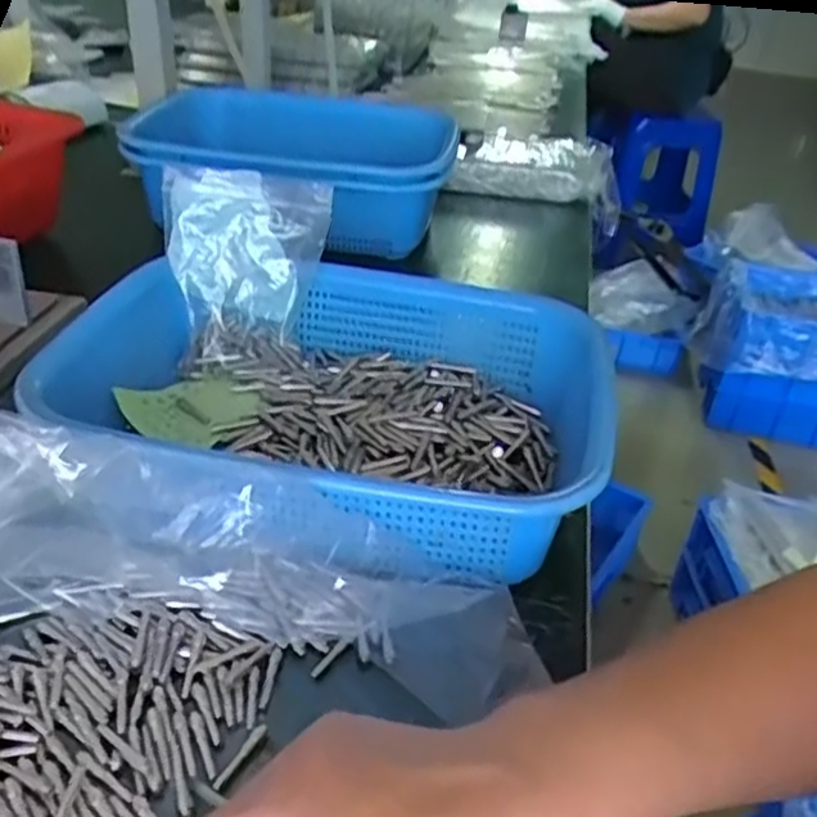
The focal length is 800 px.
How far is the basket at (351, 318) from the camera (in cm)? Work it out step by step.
Endpoints: (103, 294), (611, 476)
Actual span ≈ 30.3 cm
Span in pixels = √((611 − 103)² + (476 − 294)²) = 540 px
Distance = focal length × actual span ÷ span in pixels = 800 × 30.3 ÷ 540 = 44.9 cm
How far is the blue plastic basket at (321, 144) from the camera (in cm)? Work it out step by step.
Endpoints: (117, 128), (447, 178)
Actual span ≈ 31.6 cm
Span in pixels = √((447 − 117)² + (178 − 128)²) = 334 px
Distance = focal length × actual span ÷ span in pixels = 800 × 31.6 ÷ 334 = 75.7 cm
